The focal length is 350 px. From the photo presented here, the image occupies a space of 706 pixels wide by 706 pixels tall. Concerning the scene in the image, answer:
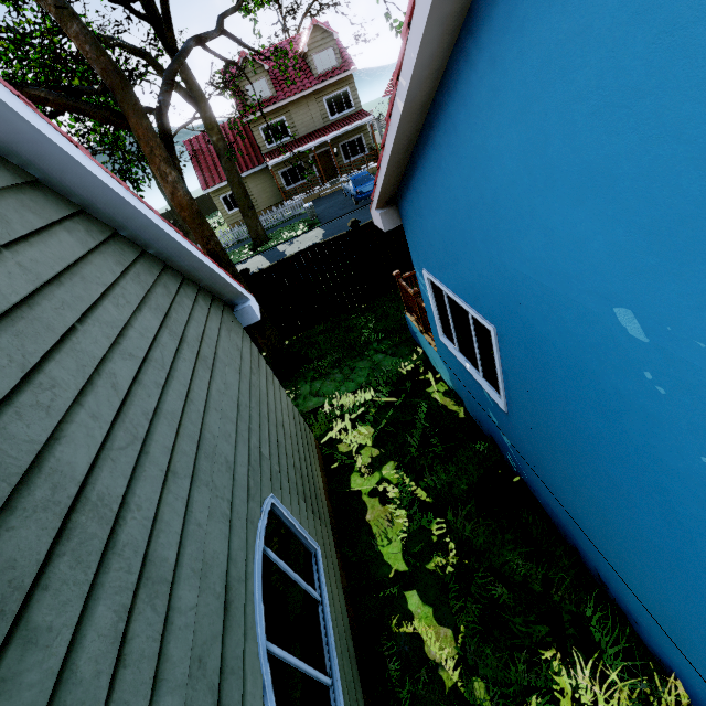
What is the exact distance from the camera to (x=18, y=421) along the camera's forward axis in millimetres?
1557

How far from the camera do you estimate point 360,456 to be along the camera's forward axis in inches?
271

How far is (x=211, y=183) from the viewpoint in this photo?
26547 millimetres

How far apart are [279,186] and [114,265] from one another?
1013 inches

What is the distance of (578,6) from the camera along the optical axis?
1532mm

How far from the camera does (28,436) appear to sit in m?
1.57

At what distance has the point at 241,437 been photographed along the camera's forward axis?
146 inches

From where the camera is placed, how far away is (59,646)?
4.37ft

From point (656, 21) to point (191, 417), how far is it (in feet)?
11.3

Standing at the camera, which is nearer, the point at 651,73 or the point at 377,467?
the point at 651,73

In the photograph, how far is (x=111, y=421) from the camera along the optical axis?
2.10 meters

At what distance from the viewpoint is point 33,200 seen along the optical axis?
7.42 ft

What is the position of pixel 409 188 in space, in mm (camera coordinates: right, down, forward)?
(729, -2115, 4527)

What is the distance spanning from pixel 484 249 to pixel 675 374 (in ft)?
6.10

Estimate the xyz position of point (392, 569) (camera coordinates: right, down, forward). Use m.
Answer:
(0.56, 3.12, 5.08)

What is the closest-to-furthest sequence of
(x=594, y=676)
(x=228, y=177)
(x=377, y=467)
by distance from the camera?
(x=594, y=676)
(x=377, y=467)
(x=228, y=177)

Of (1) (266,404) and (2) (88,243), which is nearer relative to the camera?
(2) (88,243)

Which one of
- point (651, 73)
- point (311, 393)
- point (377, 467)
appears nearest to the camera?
point (651, 73)

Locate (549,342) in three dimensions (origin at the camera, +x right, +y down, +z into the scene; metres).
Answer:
(1.63, -0.09, 2.92)

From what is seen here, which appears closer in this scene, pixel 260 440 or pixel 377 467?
pixel 260 440

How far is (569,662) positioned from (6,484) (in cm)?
529

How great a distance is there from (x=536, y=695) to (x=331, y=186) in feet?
91.5

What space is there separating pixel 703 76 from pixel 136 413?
10.4 feet
